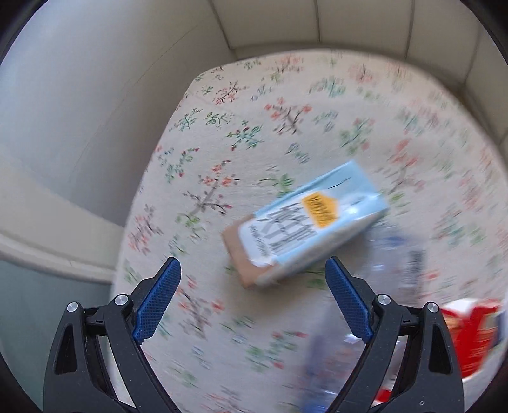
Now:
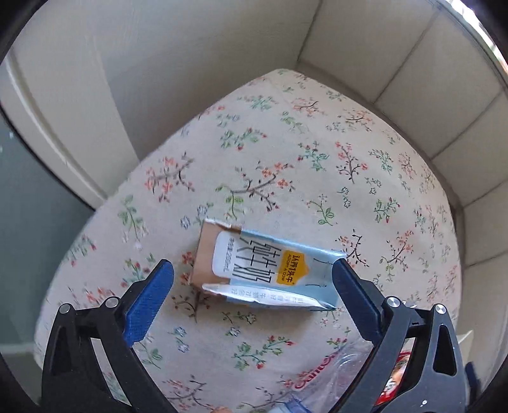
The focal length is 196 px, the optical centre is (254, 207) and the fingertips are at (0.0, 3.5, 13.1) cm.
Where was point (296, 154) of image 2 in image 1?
[228, 146]
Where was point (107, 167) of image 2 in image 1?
[103, 248]
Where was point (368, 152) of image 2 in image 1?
[306, 91]
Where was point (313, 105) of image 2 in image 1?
[234, 88]
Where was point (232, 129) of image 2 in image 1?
[171, 162]
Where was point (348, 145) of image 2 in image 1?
[280, 100]
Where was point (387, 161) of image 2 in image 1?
[334, 86]
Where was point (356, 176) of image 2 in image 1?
[300, 124]
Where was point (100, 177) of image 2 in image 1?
[103, 257]
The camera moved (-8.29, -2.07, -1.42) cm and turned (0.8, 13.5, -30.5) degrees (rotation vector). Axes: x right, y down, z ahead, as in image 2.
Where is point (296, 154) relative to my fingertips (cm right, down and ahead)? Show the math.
Same point in image 1: (228, 146)
Lens distortion: small
Without the rotation = (228, 146) rotated by (-0.8, -13.5, 30.5) degrees = (217, 129)
Shift in x = 217 − 296 = -79 px
Pixels from centre = 217 − 254 = -37 px
Depth = (focal length × move right − pixels from centre × move ahead) ÷ shift = (196 × (-8.29) − (-37) × (-1.42)) ÷ (-79) = (-1624.84 − 52.54) ÷ (-79) = -1677.38 ÷ (-79) = 21.2 cm
Right of the camera ≈ 4.7 cm
Down from the camera ≈ -5.9 cm
Offset = (right, down, depth) − fingertips = (4.7, -5.9, 21.2) − (0.0, 3.5, 13.1) = (4.7, -9.4, 8.1) cm
Would the fingertips close on that exact spot? no
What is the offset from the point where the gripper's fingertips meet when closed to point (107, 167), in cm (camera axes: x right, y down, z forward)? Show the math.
Same point in image 1: (103, 248)
Lens distortion: too large to triangulate
Depth by eye ≈ 15.6 cm
Right of the camera ≈ -15.0 cm
Down from the camera ≈ -4.1 cm
Offset = (right, down, depth) − fingertips = (-15.0, -4.1, 15.6) − (0.0, 3.5, 13.1) = (-15.0, -7.6, 2.5) cm
Would the fingertips close on that exact spot? no
